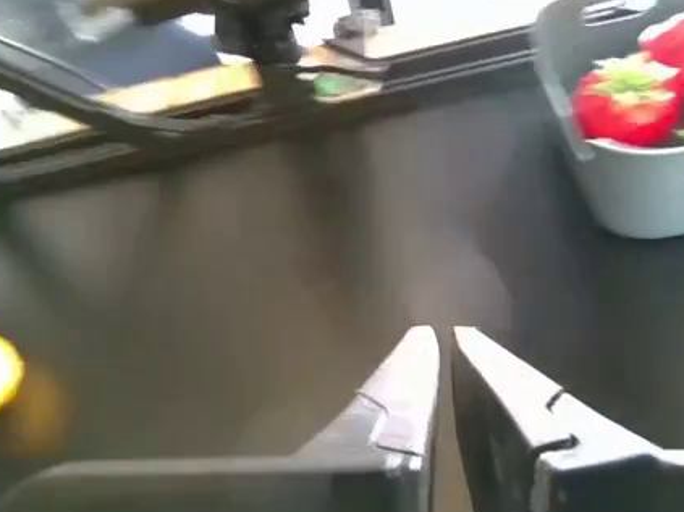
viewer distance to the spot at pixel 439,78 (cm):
45.7
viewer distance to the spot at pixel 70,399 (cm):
35.5
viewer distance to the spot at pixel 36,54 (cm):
51.1
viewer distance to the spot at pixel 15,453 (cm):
33.9
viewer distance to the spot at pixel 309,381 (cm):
30.9
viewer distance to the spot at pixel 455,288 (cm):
32.1
